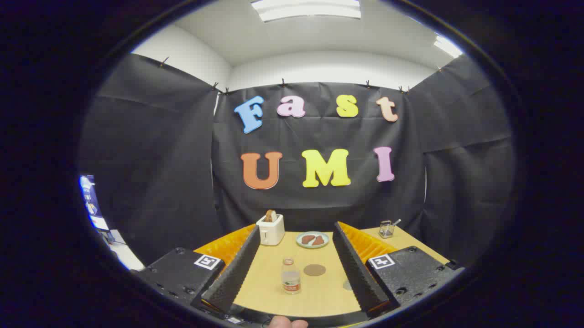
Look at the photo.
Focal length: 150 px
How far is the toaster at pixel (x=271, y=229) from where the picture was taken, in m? That's 0.730 m.
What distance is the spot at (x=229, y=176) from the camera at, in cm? It's about 108.7 cm away.
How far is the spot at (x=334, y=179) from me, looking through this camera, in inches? 40.7 in or so.
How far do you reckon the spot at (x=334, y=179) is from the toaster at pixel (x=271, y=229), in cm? About 58.9 cm apart.
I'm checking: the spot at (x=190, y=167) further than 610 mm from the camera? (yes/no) Yes.
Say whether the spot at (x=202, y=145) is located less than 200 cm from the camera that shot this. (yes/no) Yes.
